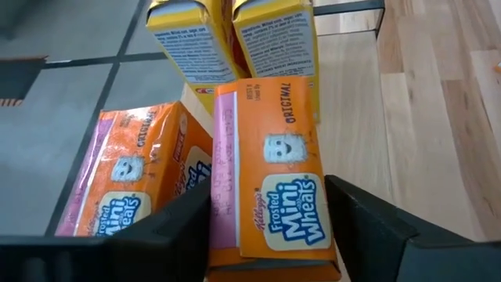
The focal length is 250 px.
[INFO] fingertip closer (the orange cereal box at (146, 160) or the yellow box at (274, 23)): orange cereal box
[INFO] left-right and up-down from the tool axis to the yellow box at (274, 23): right 1 mm and up 68 mm
